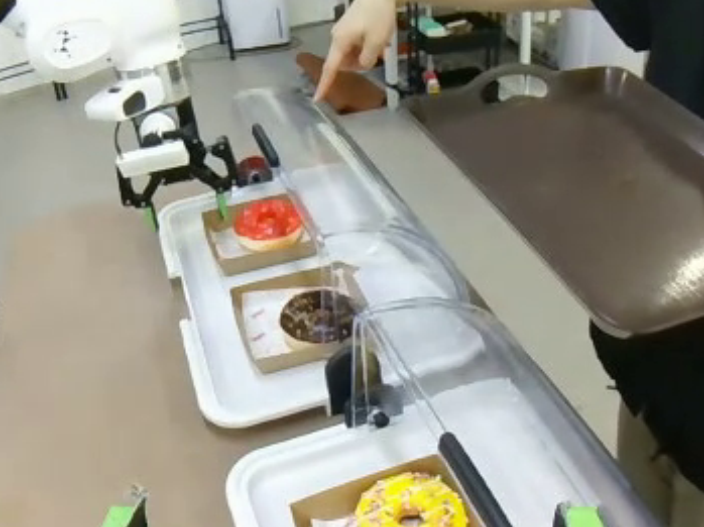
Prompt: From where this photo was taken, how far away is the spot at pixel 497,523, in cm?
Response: 39.5 cm or so.

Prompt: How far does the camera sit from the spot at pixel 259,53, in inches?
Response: That's 163.6 in.

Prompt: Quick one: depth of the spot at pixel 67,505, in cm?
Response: Depth: 64.4 cm.

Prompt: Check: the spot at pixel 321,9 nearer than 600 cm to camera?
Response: yes

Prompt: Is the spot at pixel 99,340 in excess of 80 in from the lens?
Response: no

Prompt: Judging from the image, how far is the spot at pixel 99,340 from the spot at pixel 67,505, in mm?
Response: Close to 244 mm.

